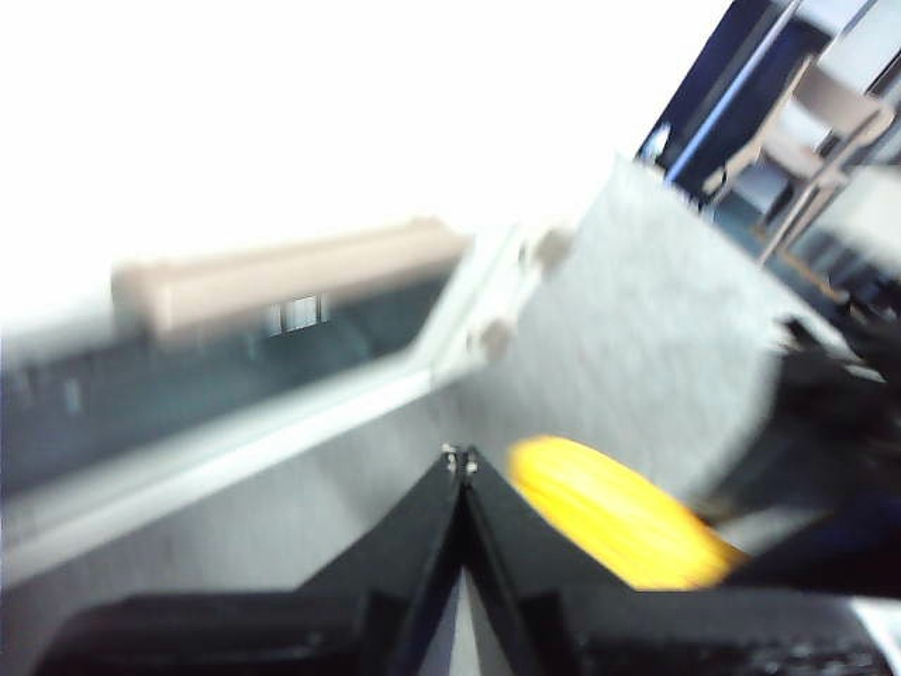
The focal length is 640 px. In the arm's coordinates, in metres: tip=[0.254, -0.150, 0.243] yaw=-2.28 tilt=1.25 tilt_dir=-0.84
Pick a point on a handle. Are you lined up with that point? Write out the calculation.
Handle: pixel (282, 275)
Spot straight below the gripper: below the image
Gap right in the image ~ -0.048 m
Gap up in the image ~ 0.090 m
Image right, in the arm's axes = (cos(yaw), sin(yaw)) = (cos(-2.28), sin(-2.28)) = (-0.651, -0.759)
Image up, in the arm's axes = (-sin(yaw), cos(yaw)) = (0.759, -0.651)
Move = gap right * image right + gap up * image up = -0.048 * (-0.651, -0.759) + 0.090 * (0.759, -0.651) = (0.100, -0.022) m
Goal = tip + move = (0.254, -0.150) + (0.100, -0.022) = (0.354, -0.172) m
Length of the move = sqrt(0.100**2 + (-0.022)**2) = 0.102 m
Lined up (within 0.02 m)? 0.102 >= 0.02, so no
